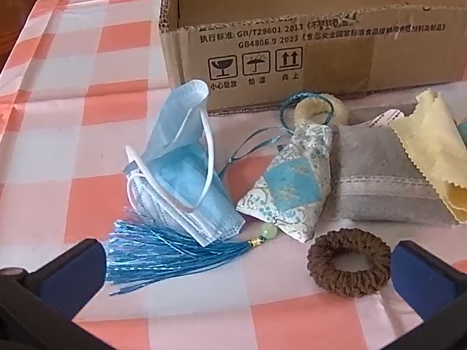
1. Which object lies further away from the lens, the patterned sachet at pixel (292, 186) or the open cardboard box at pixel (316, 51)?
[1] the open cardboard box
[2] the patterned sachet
[1]
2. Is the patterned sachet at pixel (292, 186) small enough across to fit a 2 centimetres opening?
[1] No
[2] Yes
[1]
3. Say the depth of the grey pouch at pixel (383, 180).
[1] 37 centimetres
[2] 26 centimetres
[2]
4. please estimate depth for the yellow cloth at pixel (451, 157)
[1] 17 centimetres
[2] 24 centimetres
[2]
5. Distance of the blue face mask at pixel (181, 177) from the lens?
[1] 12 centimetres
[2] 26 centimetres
[2]
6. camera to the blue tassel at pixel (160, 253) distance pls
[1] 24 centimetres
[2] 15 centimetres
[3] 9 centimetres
[1]
